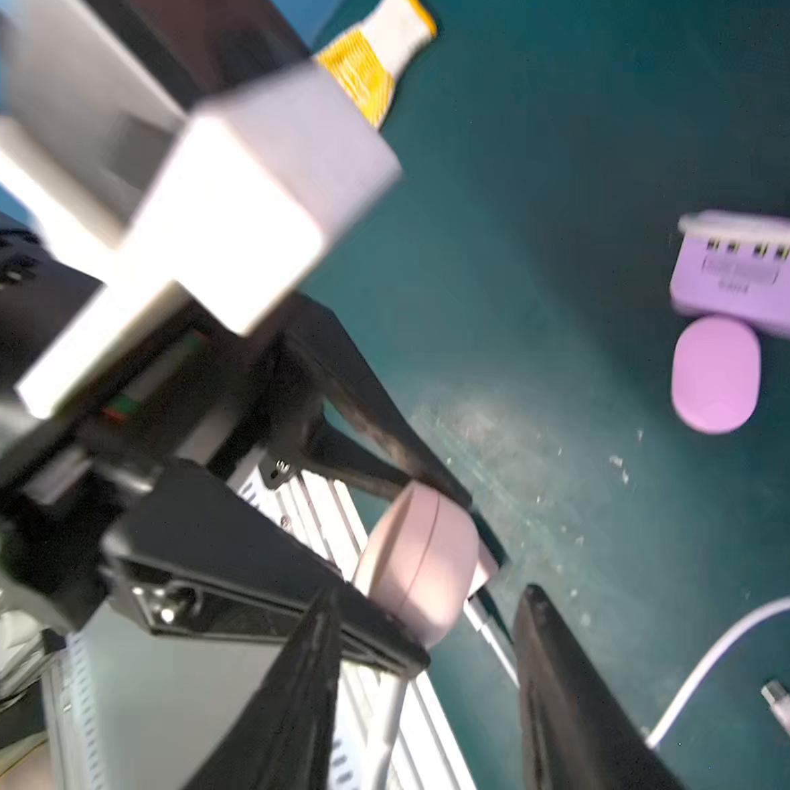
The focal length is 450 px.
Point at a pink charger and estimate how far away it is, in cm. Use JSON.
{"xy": [716, 353], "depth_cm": 25.2}
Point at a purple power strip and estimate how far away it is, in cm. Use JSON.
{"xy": [729, 280], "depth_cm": 24.8}
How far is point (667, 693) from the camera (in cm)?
26.1
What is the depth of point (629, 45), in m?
0.322
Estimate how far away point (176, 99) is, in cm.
6.2
